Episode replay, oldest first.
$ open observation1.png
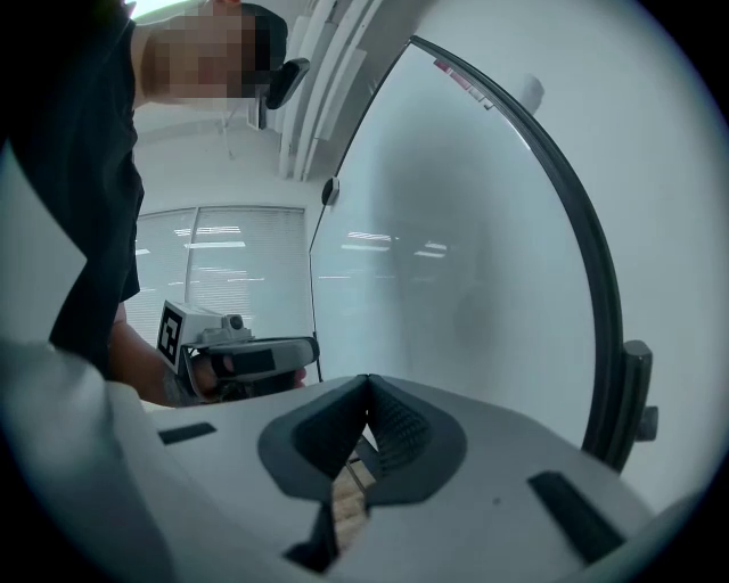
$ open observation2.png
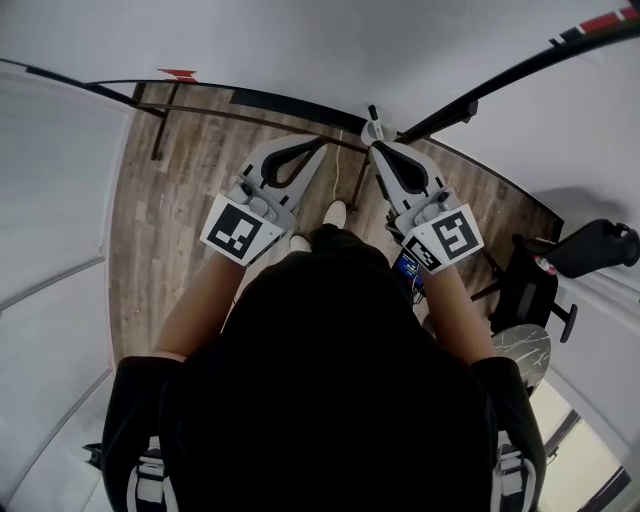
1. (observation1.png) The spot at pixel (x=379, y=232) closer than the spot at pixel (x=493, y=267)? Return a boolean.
False
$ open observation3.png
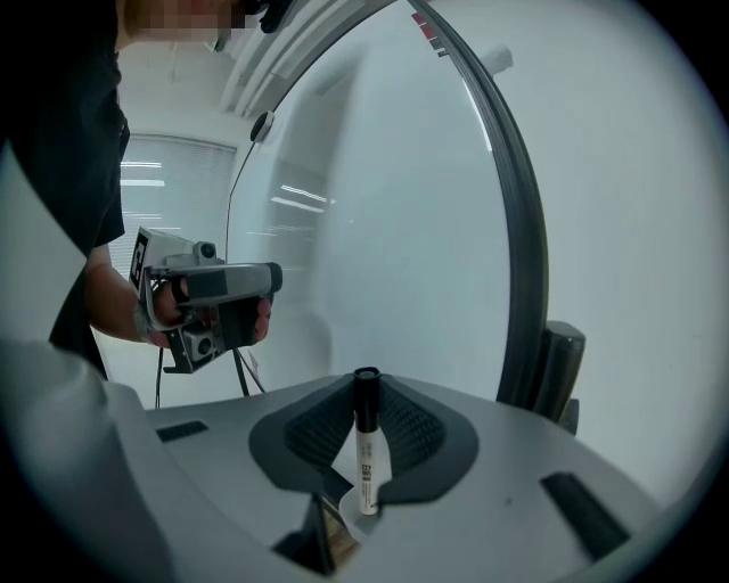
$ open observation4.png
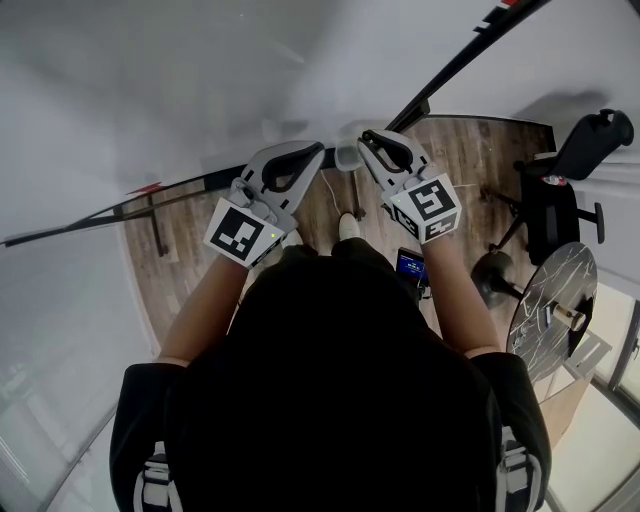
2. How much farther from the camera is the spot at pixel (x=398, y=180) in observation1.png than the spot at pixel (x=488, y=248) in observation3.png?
17.2 cm
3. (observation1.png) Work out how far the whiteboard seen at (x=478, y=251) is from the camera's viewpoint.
15.1 cm
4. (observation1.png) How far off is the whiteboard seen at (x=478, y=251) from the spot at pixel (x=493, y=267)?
2.3 cm
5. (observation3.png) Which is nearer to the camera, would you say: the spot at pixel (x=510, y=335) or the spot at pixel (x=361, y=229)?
The spot at pixel (x=510, y=335)
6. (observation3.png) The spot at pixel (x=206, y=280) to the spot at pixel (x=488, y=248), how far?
19.1 cm
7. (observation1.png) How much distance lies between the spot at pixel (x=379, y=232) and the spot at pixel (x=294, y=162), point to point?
183.4 cm
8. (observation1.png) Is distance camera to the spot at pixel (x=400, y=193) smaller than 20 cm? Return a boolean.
False
